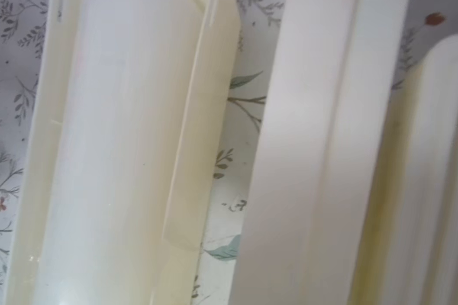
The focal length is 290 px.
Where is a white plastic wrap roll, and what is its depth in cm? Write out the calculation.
Position in the image: (139, 26)
Edge pixels: (50, 206), (162, 226)
Span in pixels = sqrt((162 - 50)^2 + (226 - 206)^2) = 114 px
Real span ≈ 5.5 cm
Depth = focal length * real span / span in pixels = 290 * 5.5 / 114 = 14.0 cm
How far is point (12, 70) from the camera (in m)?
0.244
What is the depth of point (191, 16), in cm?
13.7
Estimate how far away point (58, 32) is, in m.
0.155
